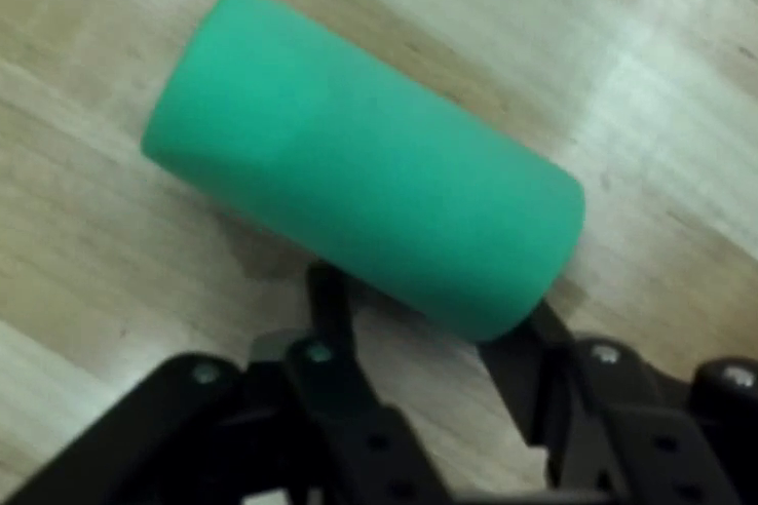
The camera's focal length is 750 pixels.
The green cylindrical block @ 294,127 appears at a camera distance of 126 millimetres.
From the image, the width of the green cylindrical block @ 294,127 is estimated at 35 millimetres.
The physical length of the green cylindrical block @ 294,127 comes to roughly 75 millimetres.
